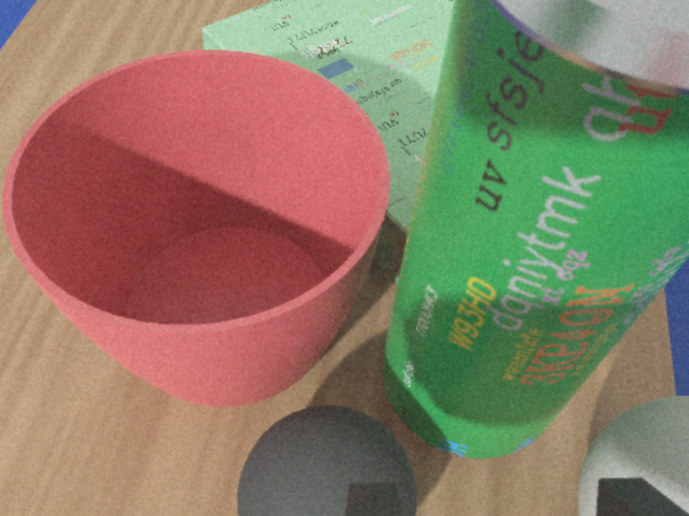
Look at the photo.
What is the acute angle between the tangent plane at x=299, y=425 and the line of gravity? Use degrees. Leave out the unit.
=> 51
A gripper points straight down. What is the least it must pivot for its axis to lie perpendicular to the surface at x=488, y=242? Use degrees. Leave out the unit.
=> 90
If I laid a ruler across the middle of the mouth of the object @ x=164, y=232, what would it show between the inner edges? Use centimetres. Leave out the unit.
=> 8.4
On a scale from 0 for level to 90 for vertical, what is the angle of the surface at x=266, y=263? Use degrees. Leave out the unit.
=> 0
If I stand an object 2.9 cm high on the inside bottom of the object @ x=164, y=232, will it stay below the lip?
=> yes
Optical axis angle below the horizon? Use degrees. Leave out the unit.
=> 54
